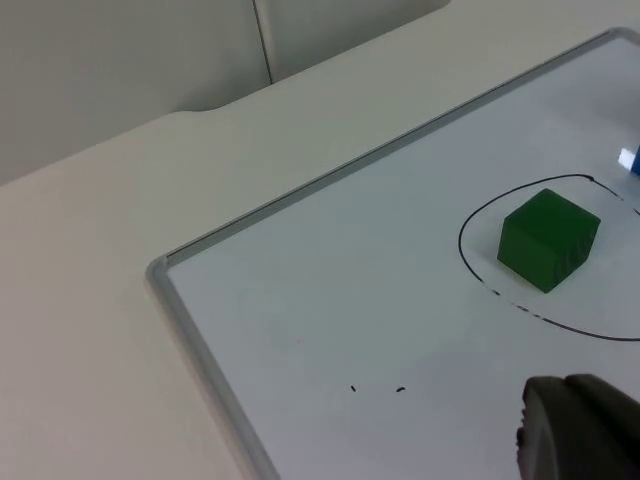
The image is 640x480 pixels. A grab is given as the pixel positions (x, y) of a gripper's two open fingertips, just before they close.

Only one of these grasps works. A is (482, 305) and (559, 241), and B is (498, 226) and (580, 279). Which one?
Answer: B

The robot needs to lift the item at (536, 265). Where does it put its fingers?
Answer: [[488, 236], [607, 250]]

